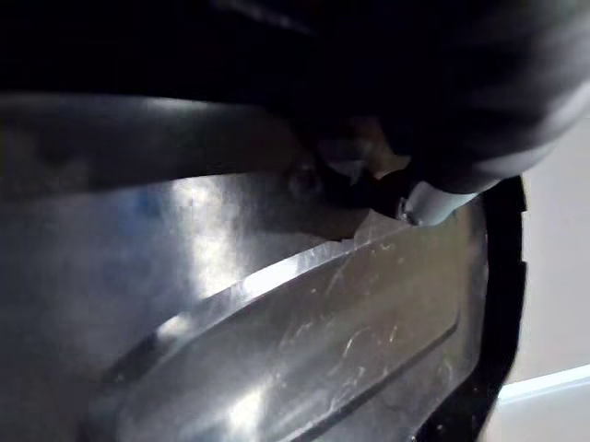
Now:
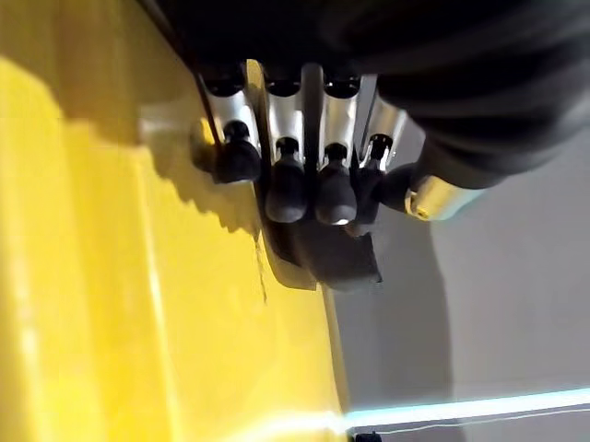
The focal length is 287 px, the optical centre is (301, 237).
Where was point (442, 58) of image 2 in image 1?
on the gripper
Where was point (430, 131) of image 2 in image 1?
on the gripper
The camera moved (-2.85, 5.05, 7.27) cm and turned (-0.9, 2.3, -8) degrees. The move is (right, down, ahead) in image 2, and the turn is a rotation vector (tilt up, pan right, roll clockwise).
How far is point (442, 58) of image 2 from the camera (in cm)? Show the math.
Same point in image 1: it moves with the camera, so can't triangulate
Depth ≈ 4.7 cm
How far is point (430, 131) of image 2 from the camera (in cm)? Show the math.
Same point in image 1: it moves with the camera, so can't triangulate
Depth ≈ 6.0 cm
